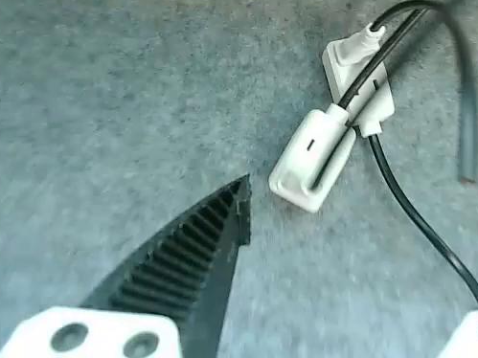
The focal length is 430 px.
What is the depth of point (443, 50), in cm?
27.2
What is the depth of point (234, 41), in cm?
26.2
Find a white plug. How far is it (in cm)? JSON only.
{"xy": [309, 166], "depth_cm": 22.5}
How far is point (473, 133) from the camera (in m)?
0.26
